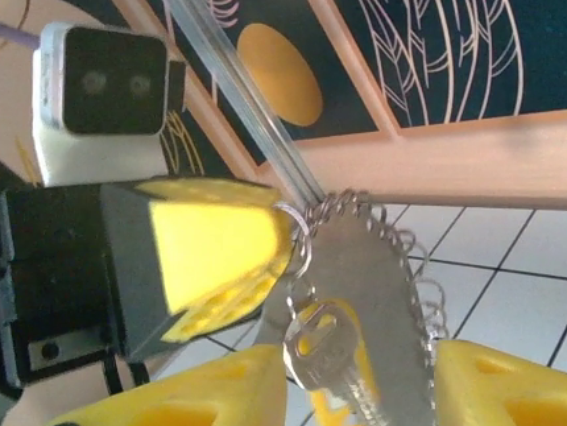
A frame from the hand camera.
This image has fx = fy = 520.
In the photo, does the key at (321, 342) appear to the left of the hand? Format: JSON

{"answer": true}

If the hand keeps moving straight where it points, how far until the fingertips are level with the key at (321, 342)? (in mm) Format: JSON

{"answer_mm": 45}

